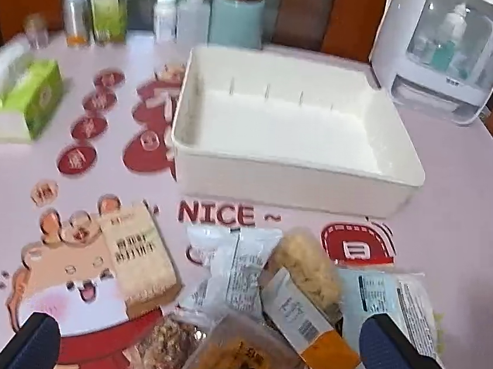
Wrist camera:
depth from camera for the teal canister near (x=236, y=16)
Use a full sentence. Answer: The teal canister near (x=236, y=16) lies at roughly 59.3 cm from the camera.
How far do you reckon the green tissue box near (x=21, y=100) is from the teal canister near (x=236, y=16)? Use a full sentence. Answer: The green tissue box near (x=21, y=100) and the teal canister near (x=236, y=16) sit about 40.7 cm from each other.
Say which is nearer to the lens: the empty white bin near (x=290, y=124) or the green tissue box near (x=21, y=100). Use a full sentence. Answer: Between the empty white bin near (x=290, y=124) and the green tissue box near (x=21, y=100), the lens is nearest to the green tissue box.
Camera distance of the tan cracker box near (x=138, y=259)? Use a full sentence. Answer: The tan cracker box near (x=138, y=259) has a depth from the camera of 37.4 cm.
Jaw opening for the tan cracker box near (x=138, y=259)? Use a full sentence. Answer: The tan cracker box near (x=138, y=259) is approximately 6.2 cm in width.
